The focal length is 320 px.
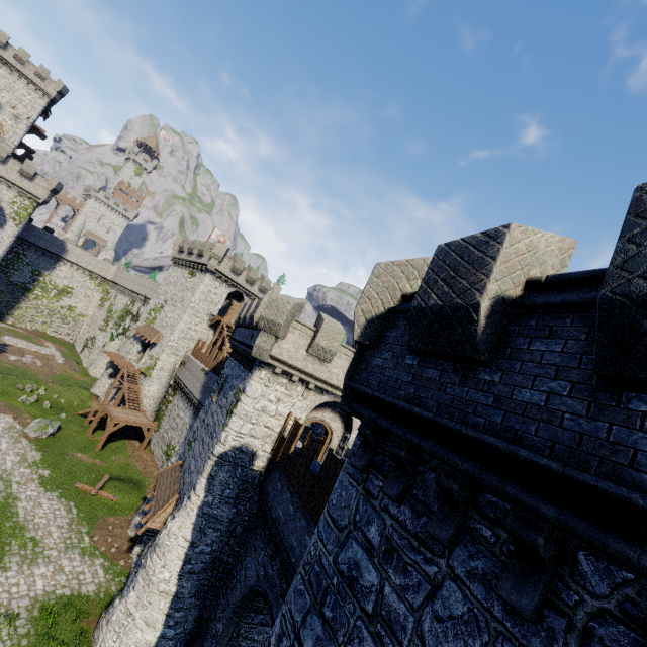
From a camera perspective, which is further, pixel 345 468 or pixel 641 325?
pixel 345 468

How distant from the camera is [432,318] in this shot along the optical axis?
4.64m

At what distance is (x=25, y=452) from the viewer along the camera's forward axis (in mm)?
24344

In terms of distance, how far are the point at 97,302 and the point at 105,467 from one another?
4366 cm

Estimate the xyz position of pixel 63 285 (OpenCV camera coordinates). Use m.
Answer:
(-45.21, -6.58, 56.19)

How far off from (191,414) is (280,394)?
18297 mm

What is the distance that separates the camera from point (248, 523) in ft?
51.8

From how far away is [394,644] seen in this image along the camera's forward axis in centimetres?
387

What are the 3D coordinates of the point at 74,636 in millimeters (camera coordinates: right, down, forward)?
(-10688, 13420, 13875)

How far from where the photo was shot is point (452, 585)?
363 centimetres

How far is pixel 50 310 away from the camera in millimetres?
55438

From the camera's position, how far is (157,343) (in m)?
37.7

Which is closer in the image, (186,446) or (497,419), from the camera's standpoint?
(497,419)

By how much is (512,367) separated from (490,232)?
184 centimetres

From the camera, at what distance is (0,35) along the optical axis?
45500 mm

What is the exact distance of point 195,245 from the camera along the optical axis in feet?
133

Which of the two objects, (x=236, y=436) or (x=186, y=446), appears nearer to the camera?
(x=236, y=436)

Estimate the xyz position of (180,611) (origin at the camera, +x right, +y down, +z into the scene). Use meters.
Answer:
(-6.25, 12.56, 14.12)

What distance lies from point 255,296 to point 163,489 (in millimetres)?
28332

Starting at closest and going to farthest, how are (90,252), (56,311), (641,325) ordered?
1. (641,325)
2. (56,311)
3. (90,252)

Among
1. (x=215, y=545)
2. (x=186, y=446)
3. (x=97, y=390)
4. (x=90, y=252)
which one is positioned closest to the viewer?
(x=215, y=545)

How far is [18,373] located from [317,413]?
132 ft

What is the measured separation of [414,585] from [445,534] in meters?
0.85
